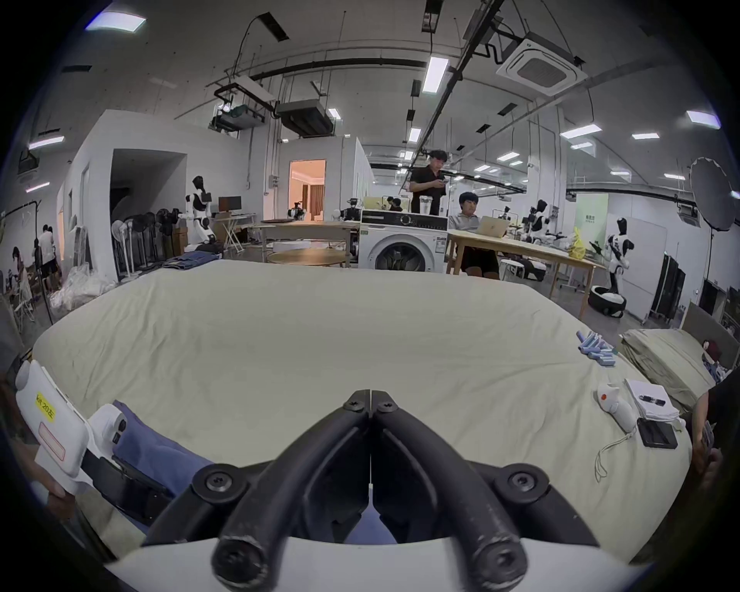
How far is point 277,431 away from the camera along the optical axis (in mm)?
225

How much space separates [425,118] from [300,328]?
930.6 cm

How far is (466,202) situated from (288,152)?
5.666 m

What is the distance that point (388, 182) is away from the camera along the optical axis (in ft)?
24.605

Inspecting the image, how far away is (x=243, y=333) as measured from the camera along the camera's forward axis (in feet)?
1.378

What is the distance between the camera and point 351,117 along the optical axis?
651.3 centimetres

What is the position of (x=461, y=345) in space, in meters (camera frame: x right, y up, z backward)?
(0.199, -0.108, -0.440)

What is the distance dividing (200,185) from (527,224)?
6.313m

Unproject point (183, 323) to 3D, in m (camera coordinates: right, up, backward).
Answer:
(-0.463, -0.067, -0.414)

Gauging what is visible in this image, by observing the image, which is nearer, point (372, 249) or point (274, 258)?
point (372, 249)

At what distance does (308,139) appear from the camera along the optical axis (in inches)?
203.34

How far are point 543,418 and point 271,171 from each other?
6918mm

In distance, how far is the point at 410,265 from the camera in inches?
59.34

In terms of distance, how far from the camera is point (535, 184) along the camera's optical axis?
456.4cm

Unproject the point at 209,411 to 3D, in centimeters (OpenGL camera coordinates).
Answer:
(-22.4, -16.2, -22.4)

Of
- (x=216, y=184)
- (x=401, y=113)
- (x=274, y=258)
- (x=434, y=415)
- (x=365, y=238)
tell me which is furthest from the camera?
(x=401, y=113)

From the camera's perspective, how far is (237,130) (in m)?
4.259

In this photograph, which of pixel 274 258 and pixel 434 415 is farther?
pixel 274 258

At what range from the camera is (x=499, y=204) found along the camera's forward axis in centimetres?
658.3

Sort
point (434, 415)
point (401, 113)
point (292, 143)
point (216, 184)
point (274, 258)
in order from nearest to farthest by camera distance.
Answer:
point (434, 415) < point (274, 258) < point (216, 184) < point (292, 143) < point (401, 113)

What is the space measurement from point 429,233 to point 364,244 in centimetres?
43.1

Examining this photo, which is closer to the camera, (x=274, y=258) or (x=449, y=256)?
(x=449, y=256)

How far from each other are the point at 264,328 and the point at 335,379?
0.226m
